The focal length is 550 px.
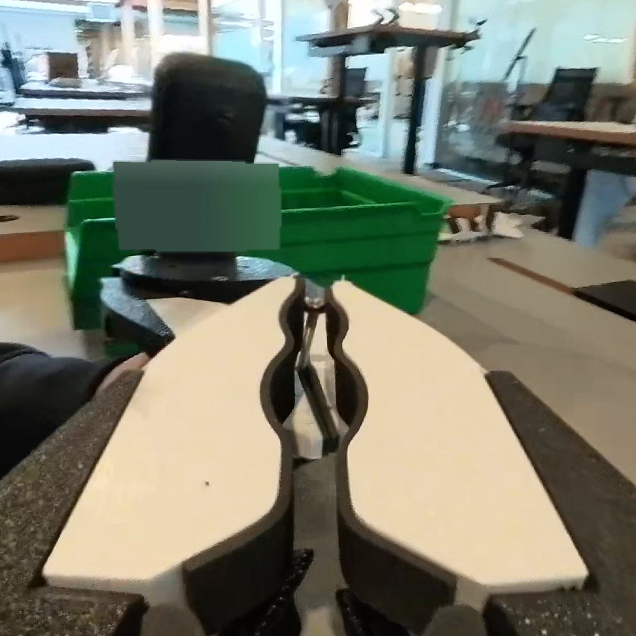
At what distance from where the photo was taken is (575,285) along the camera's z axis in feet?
1.933

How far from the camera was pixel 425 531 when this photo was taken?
0.222ft

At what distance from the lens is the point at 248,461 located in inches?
3.03

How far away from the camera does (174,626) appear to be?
2.23 inches

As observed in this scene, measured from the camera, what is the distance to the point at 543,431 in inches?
3.25

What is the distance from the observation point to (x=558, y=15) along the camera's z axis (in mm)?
4684

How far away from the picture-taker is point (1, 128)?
11.723 feet

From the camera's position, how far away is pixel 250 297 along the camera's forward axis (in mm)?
115

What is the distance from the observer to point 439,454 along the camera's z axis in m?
0.078

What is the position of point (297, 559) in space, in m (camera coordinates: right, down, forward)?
(-0.009, 0.103, 0.232)
